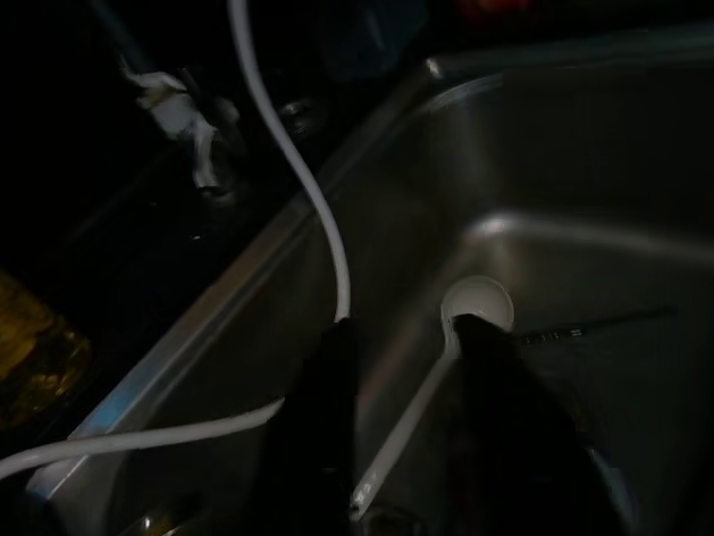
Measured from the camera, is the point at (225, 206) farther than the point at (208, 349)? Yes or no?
Yes
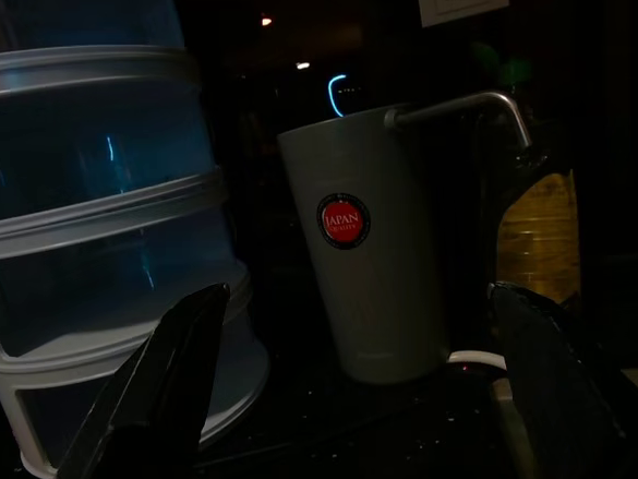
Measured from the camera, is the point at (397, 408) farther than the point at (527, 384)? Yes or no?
Yes
